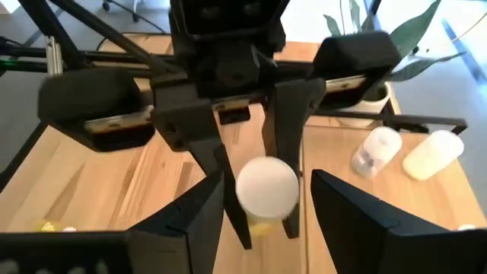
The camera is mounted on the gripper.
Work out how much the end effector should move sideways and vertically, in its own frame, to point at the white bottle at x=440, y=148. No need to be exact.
right 19 cm; down 5 cm
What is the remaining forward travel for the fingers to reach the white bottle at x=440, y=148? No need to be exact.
14 cm
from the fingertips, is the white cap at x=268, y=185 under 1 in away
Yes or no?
yes
